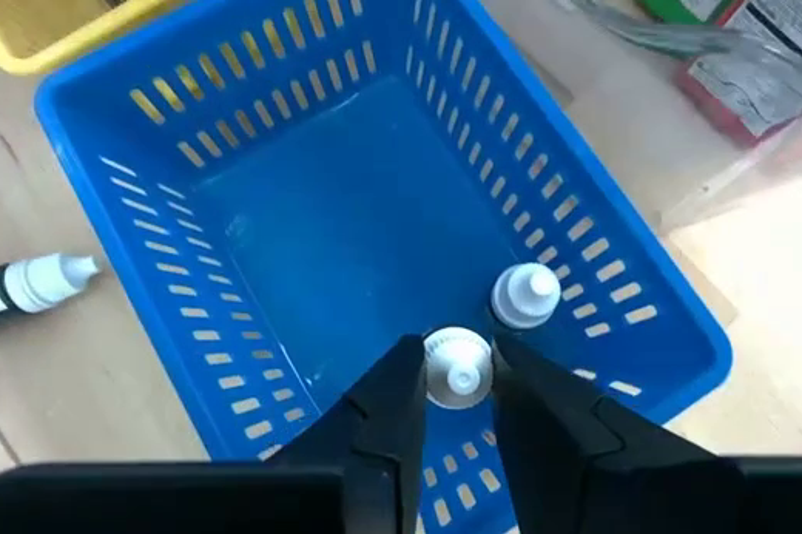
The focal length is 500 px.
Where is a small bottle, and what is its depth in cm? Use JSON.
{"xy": [26, 286], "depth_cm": 15.7}
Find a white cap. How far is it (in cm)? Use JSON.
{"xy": [526, 286], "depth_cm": 13.2}
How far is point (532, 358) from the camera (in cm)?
9.0
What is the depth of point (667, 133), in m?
0.187
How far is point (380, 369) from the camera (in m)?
0.087
